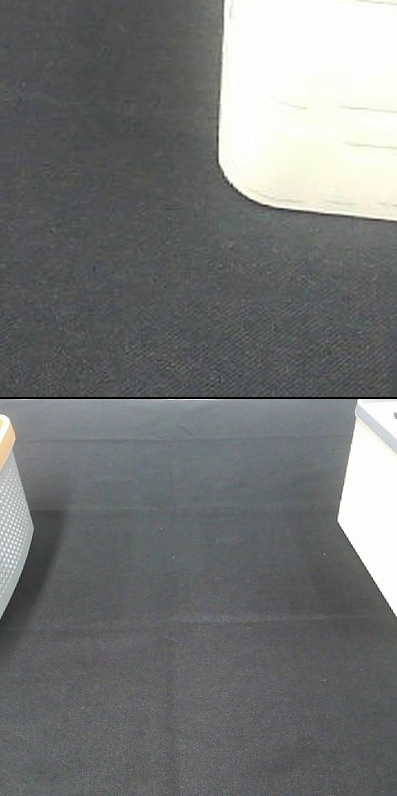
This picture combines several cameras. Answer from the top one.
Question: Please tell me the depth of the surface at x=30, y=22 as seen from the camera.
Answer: 511 mm.

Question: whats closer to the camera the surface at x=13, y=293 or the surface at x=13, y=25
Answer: The surface at x=13, y=293.

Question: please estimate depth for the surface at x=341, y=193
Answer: 420 mm.

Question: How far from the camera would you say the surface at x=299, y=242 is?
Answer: 434 mm.

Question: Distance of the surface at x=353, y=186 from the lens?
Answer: 414 mm.

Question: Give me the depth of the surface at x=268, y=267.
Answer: 423 mm.

